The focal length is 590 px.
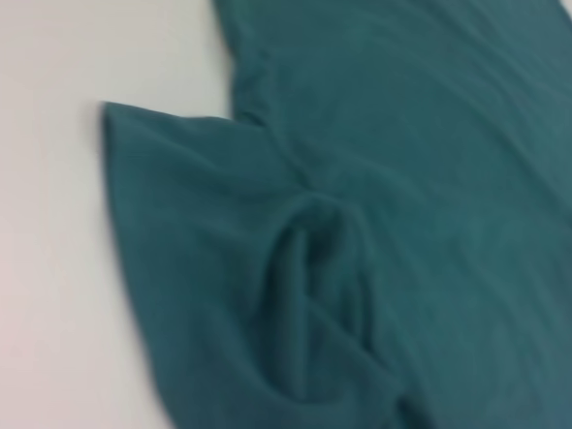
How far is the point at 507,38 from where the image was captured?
22.44 inches

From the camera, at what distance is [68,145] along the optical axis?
9.68 inches

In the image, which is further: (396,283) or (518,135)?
(518,135)

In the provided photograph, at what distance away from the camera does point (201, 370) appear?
0.746 ft

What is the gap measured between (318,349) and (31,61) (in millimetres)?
178

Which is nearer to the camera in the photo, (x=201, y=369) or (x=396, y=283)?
(x=201, y=369)

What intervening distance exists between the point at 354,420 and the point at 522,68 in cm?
41.6

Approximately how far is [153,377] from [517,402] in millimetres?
198

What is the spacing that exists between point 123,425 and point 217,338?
0.050m

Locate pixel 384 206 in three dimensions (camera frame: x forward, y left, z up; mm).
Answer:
(337, -56, 4)

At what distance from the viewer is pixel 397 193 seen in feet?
1.146

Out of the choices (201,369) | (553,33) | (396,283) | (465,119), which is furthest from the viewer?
(553,33)

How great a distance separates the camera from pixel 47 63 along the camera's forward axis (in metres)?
0.262

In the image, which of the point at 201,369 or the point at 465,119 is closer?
the point at 201,369

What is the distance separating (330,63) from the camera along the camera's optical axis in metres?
0.383

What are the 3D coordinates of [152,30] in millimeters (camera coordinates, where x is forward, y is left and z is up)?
(311, 70, 96)

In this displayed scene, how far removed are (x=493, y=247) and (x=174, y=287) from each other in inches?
8.70

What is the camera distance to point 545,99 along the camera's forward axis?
0.537 m

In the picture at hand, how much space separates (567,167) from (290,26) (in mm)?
263

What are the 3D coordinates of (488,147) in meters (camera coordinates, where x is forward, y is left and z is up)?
(0.437, -0.147, 0.049)

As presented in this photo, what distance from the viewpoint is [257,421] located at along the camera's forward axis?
228mm

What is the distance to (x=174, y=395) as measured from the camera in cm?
21.7

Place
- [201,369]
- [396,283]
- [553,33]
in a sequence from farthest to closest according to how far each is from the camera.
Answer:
[553,33] → [396,283] → [201,369]
